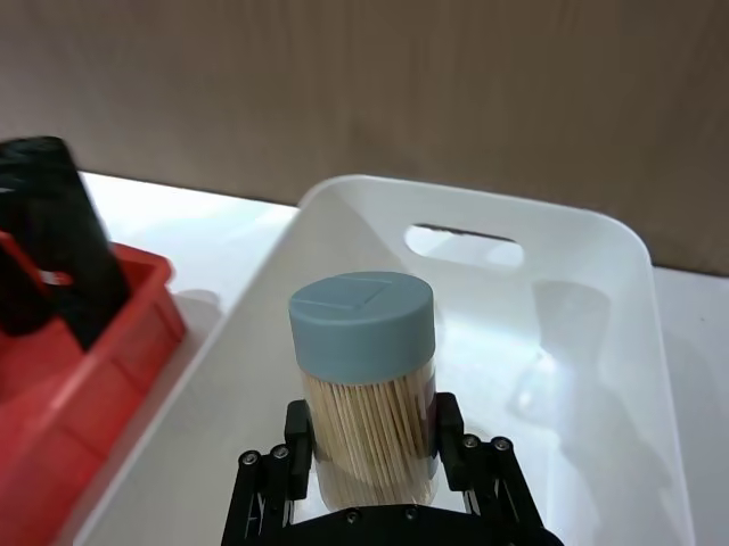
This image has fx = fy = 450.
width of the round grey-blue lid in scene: 0.044 m
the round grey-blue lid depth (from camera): 0.129 m
